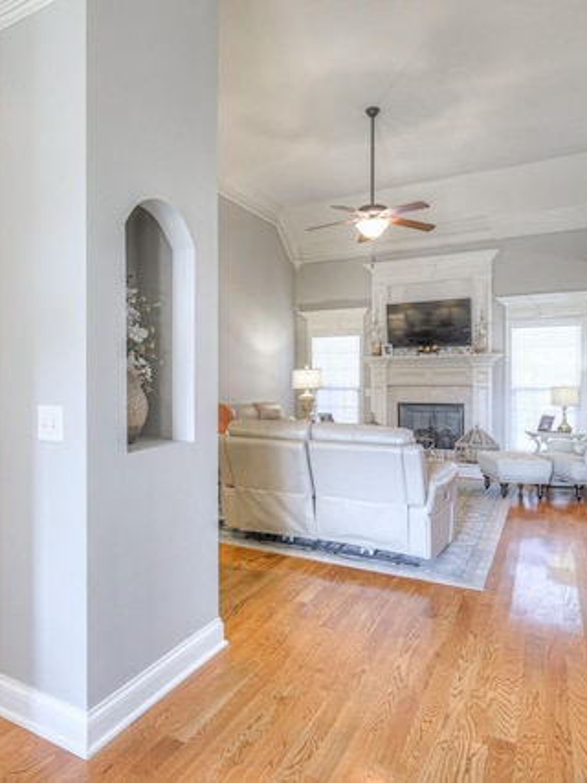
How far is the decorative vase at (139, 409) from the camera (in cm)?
239.3
